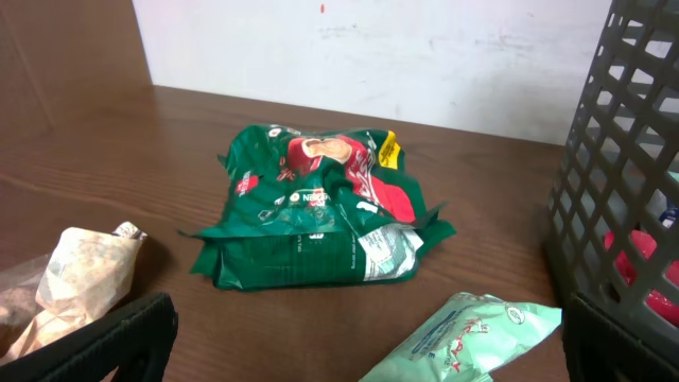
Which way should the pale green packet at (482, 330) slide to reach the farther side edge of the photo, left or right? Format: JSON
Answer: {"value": "left"}
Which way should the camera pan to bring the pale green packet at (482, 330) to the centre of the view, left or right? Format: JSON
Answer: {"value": "right"}
